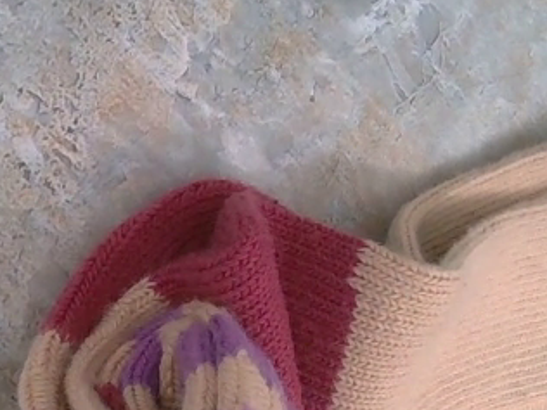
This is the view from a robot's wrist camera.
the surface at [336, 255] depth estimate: 11.3 centimetres
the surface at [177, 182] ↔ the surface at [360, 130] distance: 4.0 centimetres
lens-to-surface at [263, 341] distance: 9.7 centimetres
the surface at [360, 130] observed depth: 13.5 centimetres
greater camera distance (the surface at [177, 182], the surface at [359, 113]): the surface at [359, 113]
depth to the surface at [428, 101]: 14.5 centimetres
